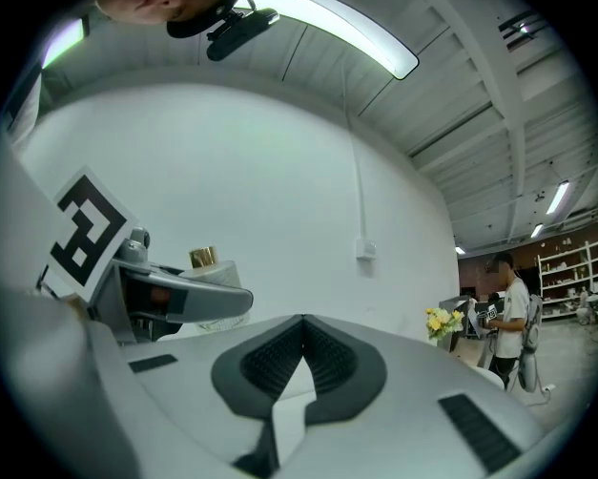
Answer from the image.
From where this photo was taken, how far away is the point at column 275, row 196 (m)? About 0.516 meters.
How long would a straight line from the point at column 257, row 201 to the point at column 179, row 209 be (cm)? About 26.1 centimeters.
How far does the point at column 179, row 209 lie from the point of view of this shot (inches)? About 15.0 inches.
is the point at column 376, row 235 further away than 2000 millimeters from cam No.
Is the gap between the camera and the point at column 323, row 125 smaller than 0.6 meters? No.
